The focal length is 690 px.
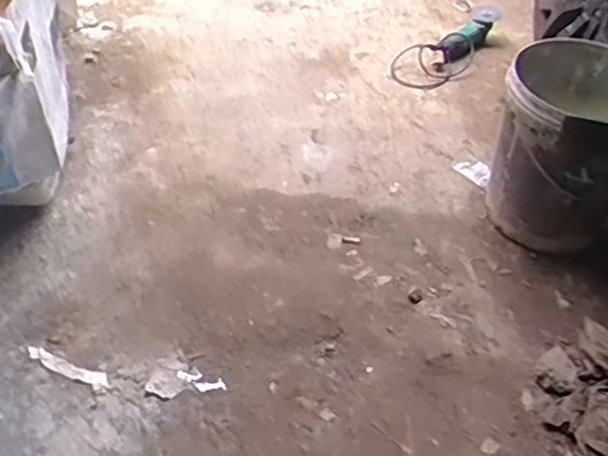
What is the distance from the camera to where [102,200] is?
151.6 centimetres

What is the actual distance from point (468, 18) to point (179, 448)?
1.49 metres

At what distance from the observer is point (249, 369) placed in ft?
4.01

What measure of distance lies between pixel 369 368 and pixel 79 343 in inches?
20.17

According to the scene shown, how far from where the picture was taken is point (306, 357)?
1242 mm

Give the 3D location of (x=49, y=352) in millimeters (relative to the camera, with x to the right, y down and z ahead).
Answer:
(-439, 216, 1214)

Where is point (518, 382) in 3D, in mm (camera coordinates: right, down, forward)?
(380, 274, 1218)

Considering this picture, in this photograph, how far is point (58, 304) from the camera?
1.29 meters

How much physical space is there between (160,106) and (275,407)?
92.0 cm

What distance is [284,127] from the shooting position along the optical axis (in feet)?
5.67

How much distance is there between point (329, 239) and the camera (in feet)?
4.84

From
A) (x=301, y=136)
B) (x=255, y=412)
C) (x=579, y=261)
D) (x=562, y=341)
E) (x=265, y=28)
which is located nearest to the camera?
(x=255, y=412)

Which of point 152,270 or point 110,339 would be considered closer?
point 110,339

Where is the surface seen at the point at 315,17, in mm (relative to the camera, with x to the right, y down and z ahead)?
(35, -656, 2162)

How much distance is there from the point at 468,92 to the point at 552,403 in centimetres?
93.5

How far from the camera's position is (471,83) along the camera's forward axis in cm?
186.1

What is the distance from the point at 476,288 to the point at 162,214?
0.68m

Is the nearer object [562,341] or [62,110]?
[562,341]

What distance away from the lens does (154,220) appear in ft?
4.87

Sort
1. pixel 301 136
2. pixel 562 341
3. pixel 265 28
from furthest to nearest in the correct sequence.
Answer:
pixel 265 28, pixel 301 136, pixel 562 341

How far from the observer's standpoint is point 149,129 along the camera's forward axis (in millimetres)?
1710

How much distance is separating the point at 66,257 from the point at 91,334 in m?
0.21
